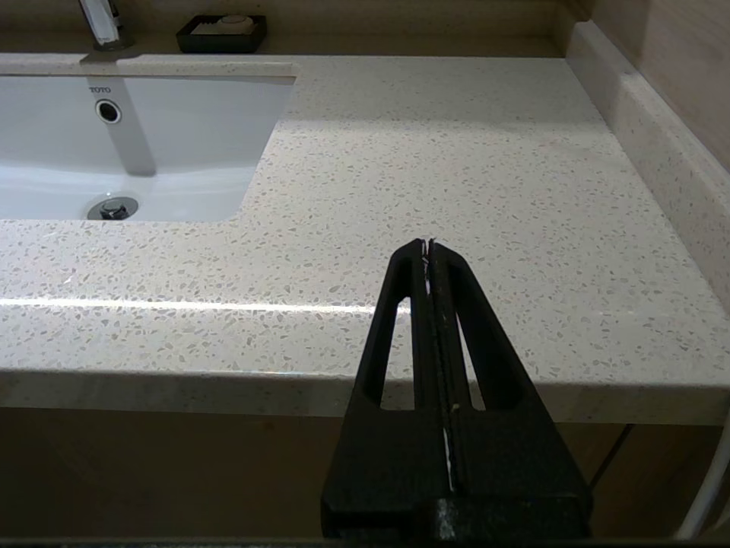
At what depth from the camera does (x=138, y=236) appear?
33.3cm

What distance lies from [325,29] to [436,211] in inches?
15.48

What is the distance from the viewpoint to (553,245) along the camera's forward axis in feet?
0.992

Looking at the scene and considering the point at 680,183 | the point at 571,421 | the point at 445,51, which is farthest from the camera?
the point at 445,51

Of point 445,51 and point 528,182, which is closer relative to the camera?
point 528,182

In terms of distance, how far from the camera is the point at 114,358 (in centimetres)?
25.7

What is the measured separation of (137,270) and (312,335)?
0.416 ft

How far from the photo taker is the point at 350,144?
1.349ft

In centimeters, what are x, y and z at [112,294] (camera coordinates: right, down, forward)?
(-14.7, 1.2, 29.2)

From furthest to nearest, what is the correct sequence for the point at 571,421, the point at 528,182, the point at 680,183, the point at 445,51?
the point at 445,51
the point at 528,182
the point at 680,183
the point at 571,421

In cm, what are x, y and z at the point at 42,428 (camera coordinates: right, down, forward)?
(-20.6, 9.9, 32.2)

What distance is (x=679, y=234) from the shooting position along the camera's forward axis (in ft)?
0.987

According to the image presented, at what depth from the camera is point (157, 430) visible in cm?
30.8

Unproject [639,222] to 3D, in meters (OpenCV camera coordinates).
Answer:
(0.183, -0.034, 0.314)

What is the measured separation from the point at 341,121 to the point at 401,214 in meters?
0.153

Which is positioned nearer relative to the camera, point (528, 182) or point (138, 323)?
point (138, 323)

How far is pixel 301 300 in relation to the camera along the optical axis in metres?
0.279

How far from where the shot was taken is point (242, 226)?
33.5 centimetres

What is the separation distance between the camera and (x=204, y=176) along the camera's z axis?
0.640m

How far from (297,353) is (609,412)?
162 millimetres

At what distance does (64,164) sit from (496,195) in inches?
22.84

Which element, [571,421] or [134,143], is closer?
[571,421]

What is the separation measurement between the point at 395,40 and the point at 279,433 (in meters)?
0.484
